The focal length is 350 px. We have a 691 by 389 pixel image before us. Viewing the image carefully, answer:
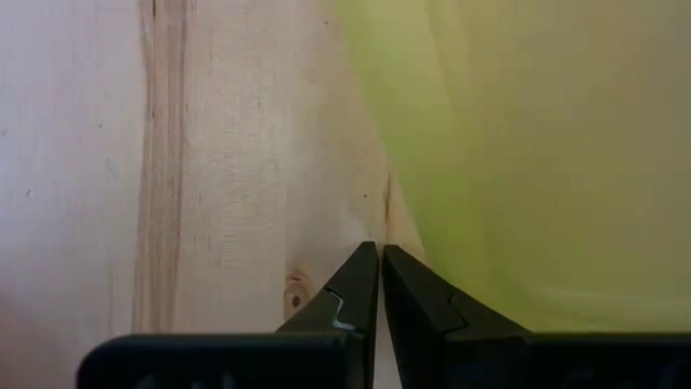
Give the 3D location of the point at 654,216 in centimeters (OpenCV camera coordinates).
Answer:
(12.9, 0.9, 14.3)

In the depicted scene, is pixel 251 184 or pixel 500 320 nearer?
pixel 500 320

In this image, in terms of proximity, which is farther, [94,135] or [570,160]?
[570,160]

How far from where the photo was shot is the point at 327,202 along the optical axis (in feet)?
0.417

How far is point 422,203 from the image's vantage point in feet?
0.442

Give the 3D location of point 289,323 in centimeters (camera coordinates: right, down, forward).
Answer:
(-1.0, 2.2, 6.0)

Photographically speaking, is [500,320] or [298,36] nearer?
[500,320]

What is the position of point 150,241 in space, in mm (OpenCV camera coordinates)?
(-68, 16, 121)

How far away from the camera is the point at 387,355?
102mm

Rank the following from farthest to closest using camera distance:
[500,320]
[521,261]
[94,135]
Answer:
1. [521,261]
2. [94,135]
3. [500,320]

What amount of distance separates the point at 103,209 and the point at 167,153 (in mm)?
28

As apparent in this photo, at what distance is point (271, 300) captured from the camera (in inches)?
4.86

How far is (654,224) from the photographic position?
143 mm

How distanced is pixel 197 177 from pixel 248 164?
18mm

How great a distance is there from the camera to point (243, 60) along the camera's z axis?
4.94 inches

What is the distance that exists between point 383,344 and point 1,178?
0.134 metres

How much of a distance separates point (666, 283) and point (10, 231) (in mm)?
246

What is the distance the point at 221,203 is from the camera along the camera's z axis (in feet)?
0.404

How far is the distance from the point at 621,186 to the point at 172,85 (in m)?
0.180

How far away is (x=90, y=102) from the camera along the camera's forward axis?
0.119 meters

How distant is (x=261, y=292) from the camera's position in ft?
0.404

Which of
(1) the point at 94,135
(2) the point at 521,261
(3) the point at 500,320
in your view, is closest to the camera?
(3) the point at 500,320

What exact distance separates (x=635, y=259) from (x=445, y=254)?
81mm
